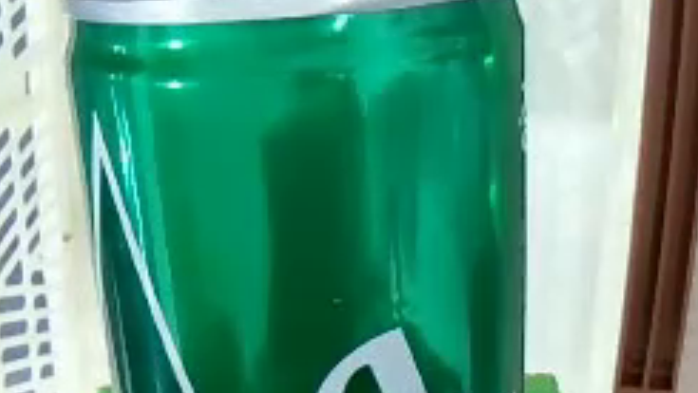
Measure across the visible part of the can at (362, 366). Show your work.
True span ≈ 4.5 cm
Edge pixels: (114, 376), (519, 361)
Apparent span = √((519 - 114)² + (376 - 361)²) = 405 px
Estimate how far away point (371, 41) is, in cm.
9.4
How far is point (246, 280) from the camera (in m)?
0.099
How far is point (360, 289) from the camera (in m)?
0.100
